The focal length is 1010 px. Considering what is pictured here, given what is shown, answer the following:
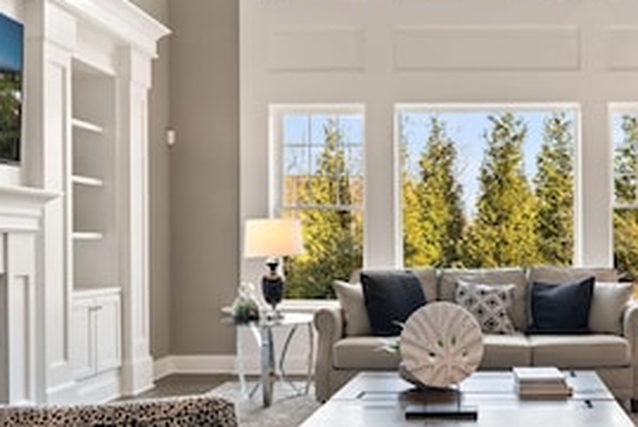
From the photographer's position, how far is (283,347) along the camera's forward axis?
23.8 ft

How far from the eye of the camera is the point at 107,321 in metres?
6.73

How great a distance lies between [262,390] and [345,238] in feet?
5.29

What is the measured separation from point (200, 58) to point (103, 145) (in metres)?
1.16

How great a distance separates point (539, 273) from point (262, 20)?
2.92 metres

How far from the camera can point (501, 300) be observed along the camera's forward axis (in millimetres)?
5981

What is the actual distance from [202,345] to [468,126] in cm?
259

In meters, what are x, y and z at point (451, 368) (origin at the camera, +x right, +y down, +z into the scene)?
(0.53, 0.62, 3.96)

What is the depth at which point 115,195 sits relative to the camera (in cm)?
702

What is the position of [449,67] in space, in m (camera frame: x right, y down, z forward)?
(0.97, -1.09, 7.46)

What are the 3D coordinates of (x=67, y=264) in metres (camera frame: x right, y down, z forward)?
(-1.41, 0.29, 6.06)

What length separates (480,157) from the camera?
7.56 m

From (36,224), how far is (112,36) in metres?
1.73

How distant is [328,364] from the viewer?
555 centimetres

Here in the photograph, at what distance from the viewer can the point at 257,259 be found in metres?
7.59

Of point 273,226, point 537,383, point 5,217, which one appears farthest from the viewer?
point 273,226

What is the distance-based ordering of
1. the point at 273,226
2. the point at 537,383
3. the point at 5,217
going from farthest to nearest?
the point at 273,226 > the point at 5,217 > the point at 537,383

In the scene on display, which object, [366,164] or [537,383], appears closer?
[537,383]

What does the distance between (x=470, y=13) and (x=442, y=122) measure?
2.76ft

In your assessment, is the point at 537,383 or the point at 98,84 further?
the point at 98,84

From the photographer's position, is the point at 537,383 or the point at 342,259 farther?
the point at 342,259

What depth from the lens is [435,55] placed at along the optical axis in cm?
748

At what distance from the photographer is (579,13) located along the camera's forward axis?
7323 mm
